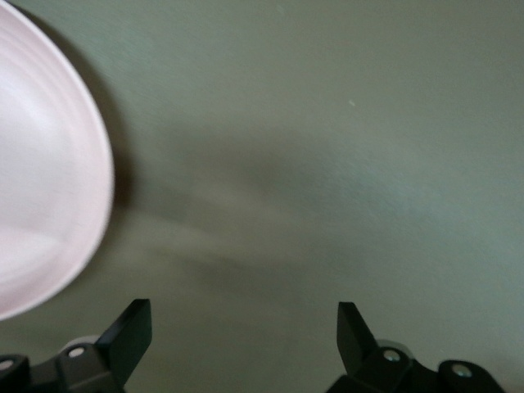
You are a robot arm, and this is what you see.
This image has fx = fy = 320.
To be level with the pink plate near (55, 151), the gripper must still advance 1.3 inches.
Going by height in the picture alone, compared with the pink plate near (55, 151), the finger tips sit lower.
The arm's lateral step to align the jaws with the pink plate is 4.6 inches left.
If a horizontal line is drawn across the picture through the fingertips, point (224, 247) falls above it.
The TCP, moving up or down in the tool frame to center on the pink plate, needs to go 3.5 inches up.
